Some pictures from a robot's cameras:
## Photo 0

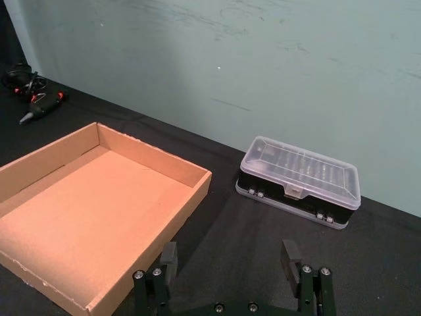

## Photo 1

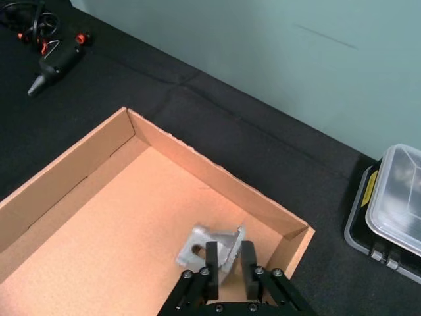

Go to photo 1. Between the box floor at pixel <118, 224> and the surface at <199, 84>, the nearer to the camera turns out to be the box floor at pixel <118, 224>.
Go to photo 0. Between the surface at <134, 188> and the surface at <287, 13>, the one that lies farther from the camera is the surface at <287, 13>.
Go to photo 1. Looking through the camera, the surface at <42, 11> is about 313mm away.
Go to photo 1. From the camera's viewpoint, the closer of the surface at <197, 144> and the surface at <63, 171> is the surface at <63, 171>.
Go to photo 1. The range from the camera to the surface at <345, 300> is 205mm.
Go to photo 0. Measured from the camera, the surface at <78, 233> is 280mm away.
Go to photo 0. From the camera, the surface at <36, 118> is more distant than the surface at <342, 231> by 102mm.
